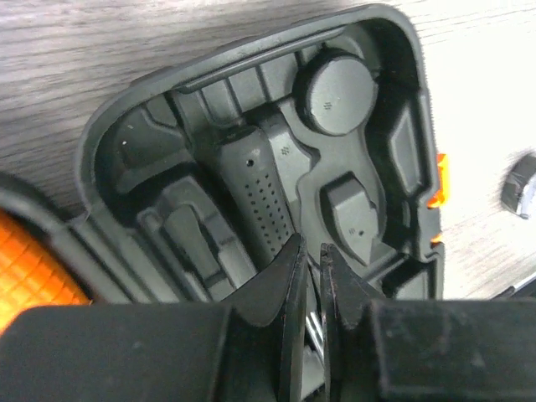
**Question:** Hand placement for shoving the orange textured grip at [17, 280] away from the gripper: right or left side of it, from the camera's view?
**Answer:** right

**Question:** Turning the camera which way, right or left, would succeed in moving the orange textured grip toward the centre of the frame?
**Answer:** left

